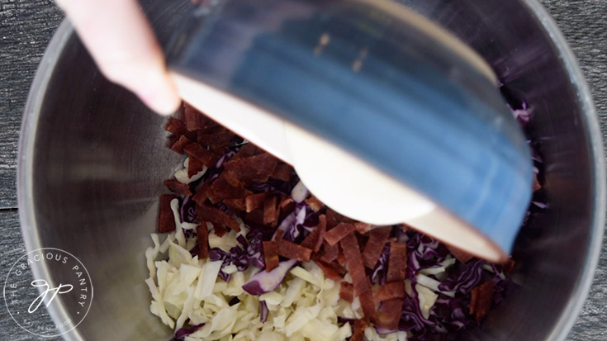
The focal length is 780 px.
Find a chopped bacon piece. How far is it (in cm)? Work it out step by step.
Pixel: (355, 263)
Endpoints: (347, 235), (372, 300)
Span in the image = √((372 - 347)² + (300 - 235)²) = 70 px
Actual span ≈ 3.0 cm
Distance from the camera = focal length × actual span / span in the image = 780 × 3.0 / 70 = 33.4 cm
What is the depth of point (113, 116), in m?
0.33
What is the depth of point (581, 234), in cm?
29.0
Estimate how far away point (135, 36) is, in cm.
24.0
